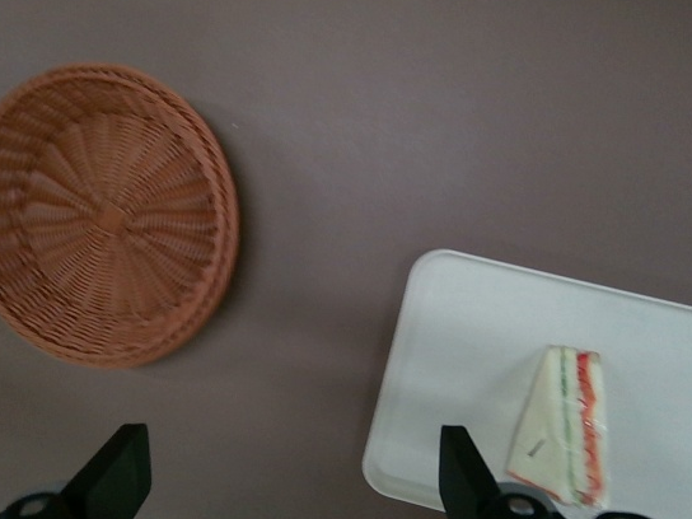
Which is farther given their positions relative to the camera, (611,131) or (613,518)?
(611,131)

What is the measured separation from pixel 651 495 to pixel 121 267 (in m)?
0.585

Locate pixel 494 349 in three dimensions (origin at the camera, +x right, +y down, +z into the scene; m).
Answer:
(0.147, 0.089, 0.491)

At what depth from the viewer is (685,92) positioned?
455 millimetres

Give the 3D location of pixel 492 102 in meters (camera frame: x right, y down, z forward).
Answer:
(0.139, -0.149, 0.474)

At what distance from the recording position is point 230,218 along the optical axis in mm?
450

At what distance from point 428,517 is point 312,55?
1.606ft

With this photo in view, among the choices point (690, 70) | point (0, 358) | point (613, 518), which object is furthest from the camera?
point (0, 358)

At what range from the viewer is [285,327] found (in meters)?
0.514

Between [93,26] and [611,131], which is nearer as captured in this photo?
[611,131]

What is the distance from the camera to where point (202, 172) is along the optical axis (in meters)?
0.495

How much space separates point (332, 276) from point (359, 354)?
0.085m

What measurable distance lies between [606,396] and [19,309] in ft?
1.964

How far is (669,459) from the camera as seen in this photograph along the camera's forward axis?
0.482 meters

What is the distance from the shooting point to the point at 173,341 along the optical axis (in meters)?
0.469

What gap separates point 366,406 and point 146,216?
0.987 ft

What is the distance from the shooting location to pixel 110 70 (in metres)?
0.451

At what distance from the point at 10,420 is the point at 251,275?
0.343m

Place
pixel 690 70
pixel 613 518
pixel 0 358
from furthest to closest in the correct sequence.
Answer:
pixel 0 358 → pixel 690 70 → pixel 613 518

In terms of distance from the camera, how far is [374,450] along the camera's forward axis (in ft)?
1.683

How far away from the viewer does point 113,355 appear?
1.578ft

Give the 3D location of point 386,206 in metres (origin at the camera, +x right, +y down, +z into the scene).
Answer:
(0.040, -0.052, 0.493)

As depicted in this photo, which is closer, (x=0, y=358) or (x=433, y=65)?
(x=433, y=65)
